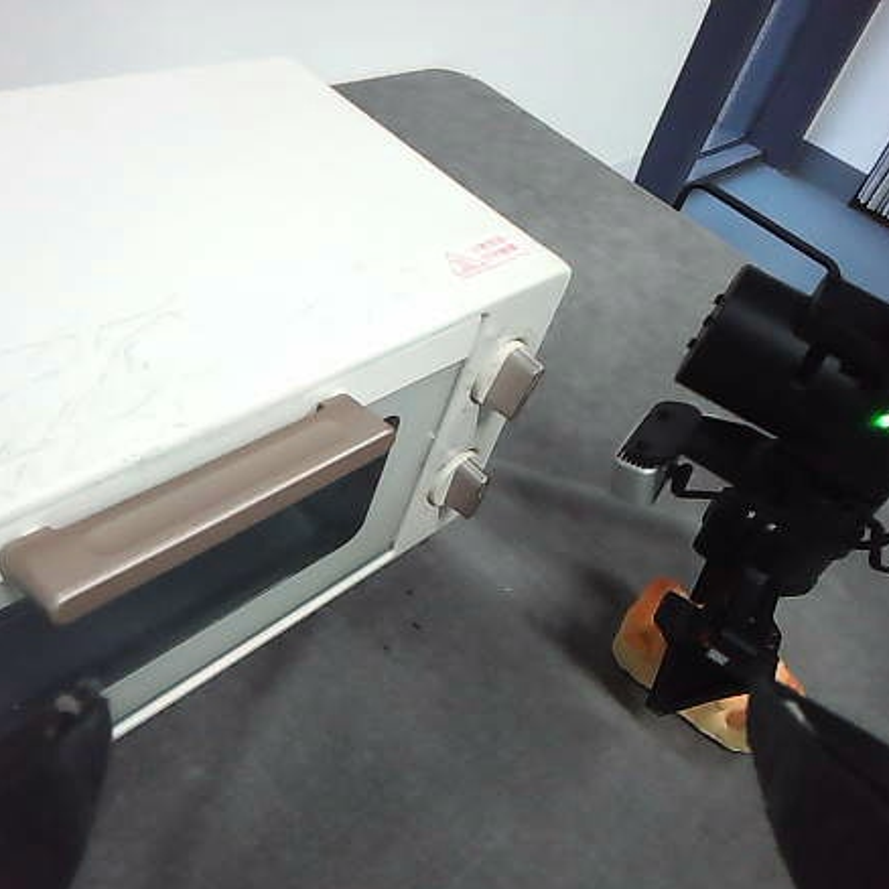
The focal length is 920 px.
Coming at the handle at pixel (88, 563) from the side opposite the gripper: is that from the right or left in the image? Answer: left
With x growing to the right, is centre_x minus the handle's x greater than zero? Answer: yes
